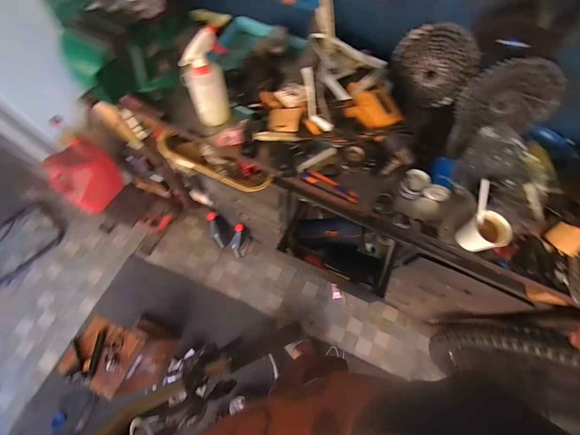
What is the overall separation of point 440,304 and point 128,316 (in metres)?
1.407

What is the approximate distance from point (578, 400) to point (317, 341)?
939 millimetres

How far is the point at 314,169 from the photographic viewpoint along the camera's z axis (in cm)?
72.9

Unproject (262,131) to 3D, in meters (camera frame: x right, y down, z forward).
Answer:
(-0.069, -0.214, 0.732)

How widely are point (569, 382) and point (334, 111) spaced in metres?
1.193

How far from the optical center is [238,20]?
0.865 metres

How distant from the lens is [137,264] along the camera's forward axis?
154.3cm

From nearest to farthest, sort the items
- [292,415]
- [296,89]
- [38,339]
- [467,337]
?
1. [292,415]
2. [296,89]
3. [467,337]
4. [38,339]

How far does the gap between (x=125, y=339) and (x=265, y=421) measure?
997 millimetres

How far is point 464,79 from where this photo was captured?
705 millimetres

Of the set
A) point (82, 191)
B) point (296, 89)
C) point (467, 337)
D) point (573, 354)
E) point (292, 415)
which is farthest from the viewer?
point (82, 191)

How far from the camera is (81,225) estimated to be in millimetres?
1559

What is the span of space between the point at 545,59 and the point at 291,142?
0.546 metres

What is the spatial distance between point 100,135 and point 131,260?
66.2cm

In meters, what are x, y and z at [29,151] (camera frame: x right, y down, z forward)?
(-1.010, -0.258, 1.146)

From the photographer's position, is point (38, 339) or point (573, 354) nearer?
point (573, 354)

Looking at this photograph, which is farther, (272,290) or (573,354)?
(272,290)

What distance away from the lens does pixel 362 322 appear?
145.6 centimetres

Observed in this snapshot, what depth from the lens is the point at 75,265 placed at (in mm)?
1517

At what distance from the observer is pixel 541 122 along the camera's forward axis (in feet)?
2.378

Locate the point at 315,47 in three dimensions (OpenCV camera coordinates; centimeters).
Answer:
(6.4, -43.3, 74.9)

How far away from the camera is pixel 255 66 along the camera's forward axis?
791mm

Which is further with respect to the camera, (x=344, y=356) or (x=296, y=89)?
(x=344, y=356)
